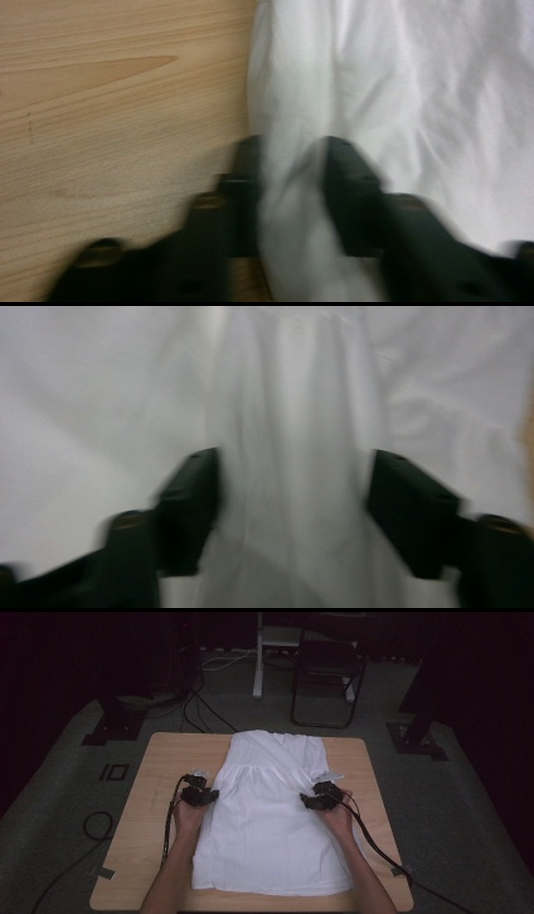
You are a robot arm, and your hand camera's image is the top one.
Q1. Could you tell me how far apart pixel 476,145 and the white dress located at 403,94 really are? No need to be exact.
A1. ~41 millimeters

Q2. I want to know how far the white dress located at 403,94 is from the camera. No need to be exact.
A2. Looks like 139 millimeters.

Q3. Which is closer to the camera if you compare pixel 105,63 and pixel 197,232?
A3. Looks like pixel 197,232.

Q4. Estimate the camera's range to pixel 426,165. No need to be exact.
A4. Around 117 millimeters.

